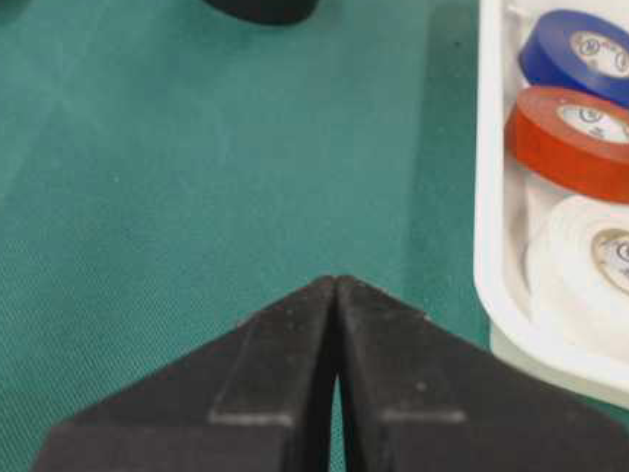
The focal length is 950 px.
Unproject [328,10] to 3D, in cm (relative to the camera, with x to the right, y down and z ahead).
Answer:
(0.7, -10.7, 45.5)

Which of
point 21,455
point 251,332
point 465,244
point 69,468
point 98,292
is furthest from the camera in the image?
point 465,244

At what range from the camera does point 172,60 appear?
15.76 inches

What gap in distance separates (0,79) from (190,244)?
106 millimetres

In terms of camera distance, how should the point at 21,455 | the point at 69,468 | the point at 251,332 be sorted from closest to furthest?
the point at 69,468 < the point at 251,332 < the point at 21,455

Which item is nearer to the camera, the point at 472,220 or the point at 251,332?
the point at 251,332

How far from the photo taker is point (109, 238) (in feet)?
1.07

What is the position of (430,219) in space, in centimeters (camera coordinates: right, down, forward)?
(4.5, -0.6, 36.9)

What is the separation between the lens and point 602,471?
0.06m

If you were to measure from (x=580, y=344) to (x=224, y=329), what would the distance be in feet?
0.40

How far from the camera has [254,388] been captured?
78 millimetres

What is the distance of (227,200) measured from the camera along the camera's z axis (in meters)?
0.35

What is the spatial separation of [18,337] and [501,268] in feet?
0.49

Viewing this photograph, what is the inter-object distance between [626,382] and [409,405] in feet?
0.76

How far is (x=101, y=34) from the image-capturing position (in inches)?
15.82

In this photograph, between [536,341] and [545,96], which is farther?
[545,96]

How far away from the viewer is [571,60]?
434mm

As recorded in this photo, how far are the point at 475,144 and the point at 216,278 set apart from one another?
144 mm

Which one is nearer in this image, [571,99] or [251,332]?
[251,332]

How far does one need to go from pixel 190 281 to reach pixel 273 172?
0.07 meters

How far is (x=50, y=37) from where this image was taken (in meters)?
0.39

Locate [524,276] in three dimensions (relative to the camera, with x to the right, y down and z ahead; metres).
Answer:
(0.078, 0.015, 0.352)

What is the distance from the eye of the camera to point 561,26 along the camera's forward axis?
45.2cm
